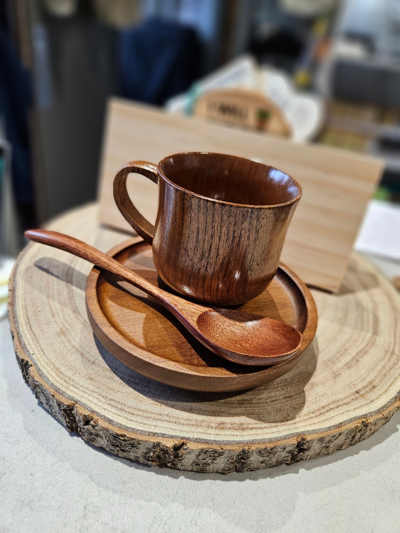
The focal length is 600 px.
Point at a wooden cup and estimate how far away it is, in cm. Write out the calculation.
Position in the image: (214, 222)
Endpoints: (115, 177), (280, 254)
Apparent size = √((280 - 115)² + (254 - 177)²) = 182 px
Actual size ≈ 9.9 cm
Distance = focal length · actual size / apparent size = 600 · 9.9 / 182 = 32.6 cm
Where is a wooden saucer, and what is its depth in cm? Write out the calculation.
Position in the image: (172, 340)
Endpoints: (87, 313), (308, 343)
Apparent size = √((308 - 87)² + (343 - 313)²) = 223 px
Actual size ≈ 12.2 cm
Distance = focal length · actual size / apparent size = 600 · 12.2 / 223 = 32.8 cm
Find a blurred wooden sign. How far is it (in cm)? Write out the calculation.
Position in the image: (304, 162)
Endpoints: (105, 135), (361, 218)
Apparent size = √((361 - 105)² + (218 - 135)²) = 269 px
Actual size ≈ 20.6 cm
Distance = focal length · actual size / apparent size = 600 · 20.6 / 269 = 45.9 cm
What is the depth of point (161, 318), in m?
0.338
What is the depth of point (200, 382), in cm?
30.1
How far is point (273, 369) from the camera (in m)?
0.307
